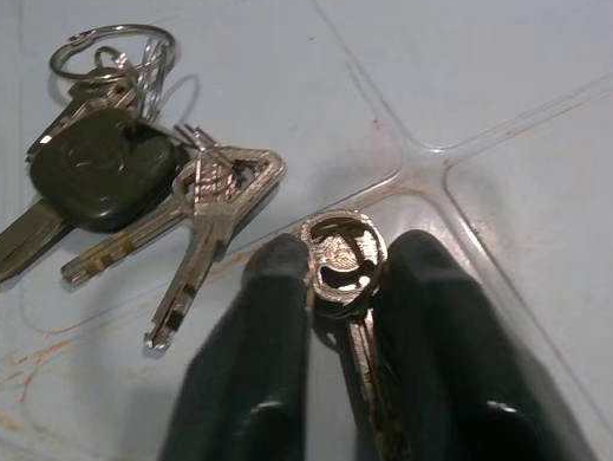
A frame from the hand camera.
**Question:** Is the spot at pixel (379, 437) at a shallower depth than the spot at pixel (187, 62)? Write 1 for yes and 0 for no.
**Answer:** 1

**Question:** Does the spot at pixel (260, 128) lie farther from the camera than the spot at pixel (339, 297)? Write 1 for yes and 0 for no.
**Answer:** 1

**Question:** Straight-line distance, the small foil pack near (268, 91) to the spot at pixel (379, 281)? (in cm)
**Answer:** no small foil pack in this image

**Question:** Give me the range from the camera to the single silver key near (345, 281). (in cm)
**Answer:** 11.4 centimetres

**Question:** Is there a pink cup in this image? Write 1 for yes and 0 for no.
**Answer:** 0

